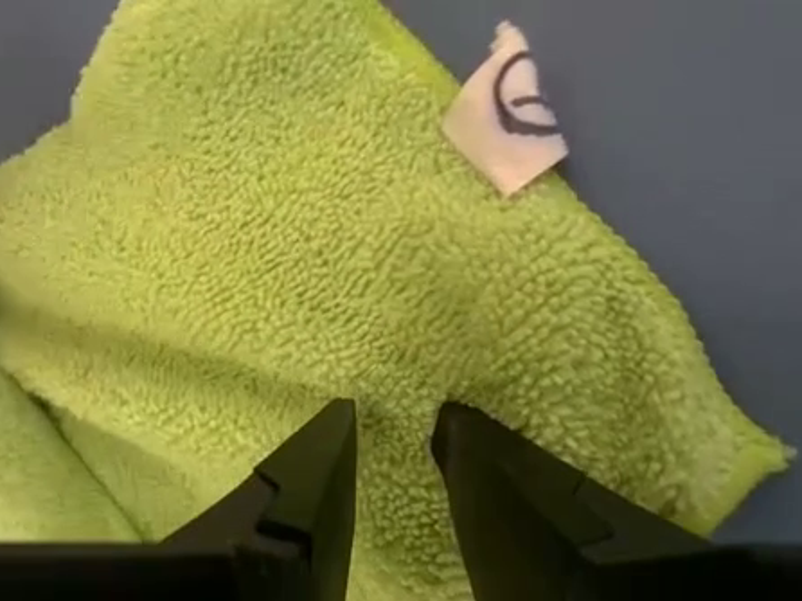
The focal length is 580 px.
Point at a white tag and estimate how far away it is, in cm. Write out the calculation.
Pixel: (499, 126)
Edges: (475, 72), (544, 171)
Size in pixels = √((544 − 475)² + (171 − 72)²) = 121 px
Physical size ≈ 2.4 cm
Distance = focal length × physical size ÷ size in pixels = 580 × 2.4 ÷ 121 = 11.5 cm
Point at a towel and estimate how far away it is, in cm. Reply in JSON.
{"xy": [240, 254], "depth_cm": 13.4}
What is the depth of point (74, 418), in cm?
16.0
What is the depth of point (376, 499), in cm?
12.3
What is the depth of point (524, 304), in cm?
10.8
